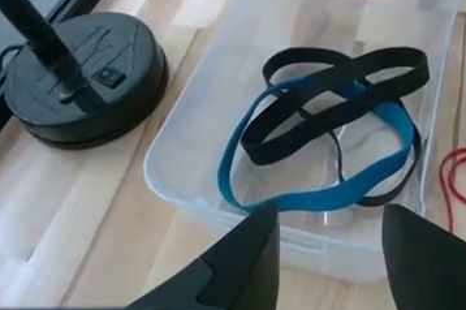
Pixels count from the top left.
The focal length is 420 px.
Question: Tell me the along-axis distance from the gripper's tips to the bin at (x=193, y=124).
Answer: About 21.8 cm, forward only.

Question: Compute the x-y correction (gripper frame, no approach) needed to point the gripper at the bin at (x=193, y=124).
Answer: Go 8.9 cm left and 3.9 cm down.

